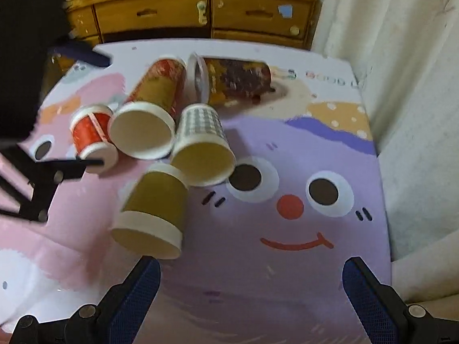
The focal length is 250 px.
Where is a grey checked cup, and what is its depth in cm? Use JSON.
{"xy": [203, 144], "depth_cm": 28.0}
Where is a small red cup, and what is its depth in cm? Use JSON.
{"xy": [92, 133], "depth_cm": 28.5}
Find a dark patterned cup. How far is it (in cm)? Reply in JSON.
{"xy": [237, 77], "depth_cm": 35.5}
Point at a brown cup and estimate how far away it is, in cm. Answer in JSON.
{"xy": [152, 208], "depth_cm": 24.1}
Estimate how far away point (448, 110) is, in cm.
24.4
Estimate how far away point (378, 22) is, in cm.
43.0
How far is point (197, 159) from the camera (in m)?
0.296
